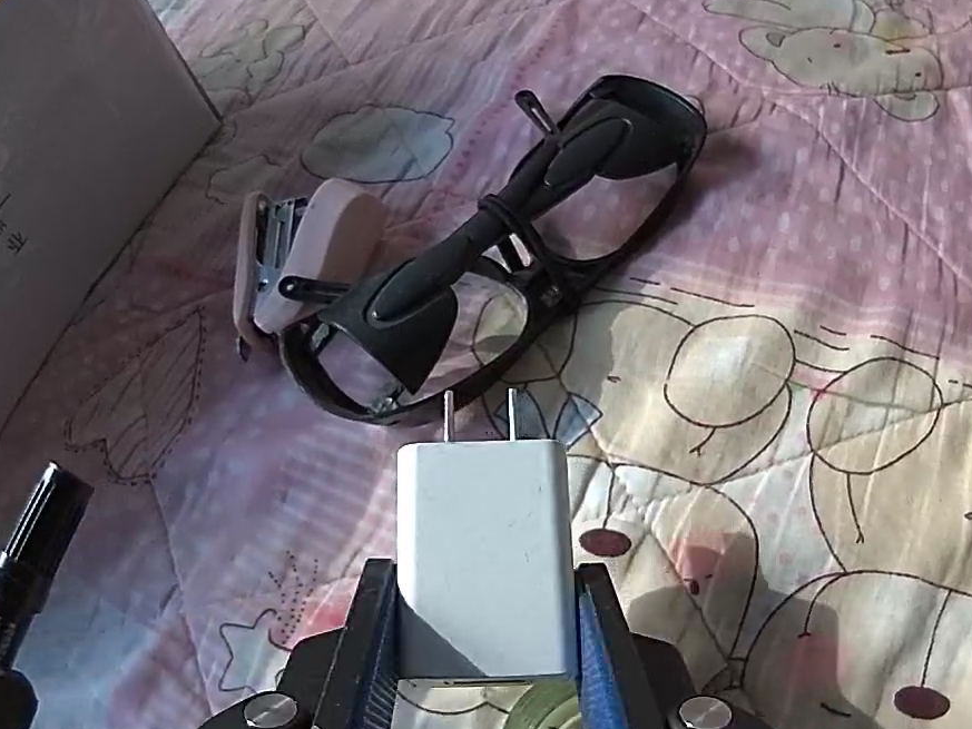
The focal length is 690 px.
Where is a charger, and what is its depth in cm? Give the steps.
Position in the image: (484, 562)
Edge pixels: (482, 441), (488, 680)
Size in pixels = sqrt((488 - 482)**2 + (680 - 441)**2) = 239 px
Real size ~ 4.1 cm
Distance from the camera = focal length * real size / size in pixels = 690 * 4.1 / 239 = 11.8 cm
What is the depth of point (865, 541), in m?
0.143
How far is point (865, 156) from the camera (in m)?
0.195
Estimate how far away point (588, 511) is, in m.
0.165
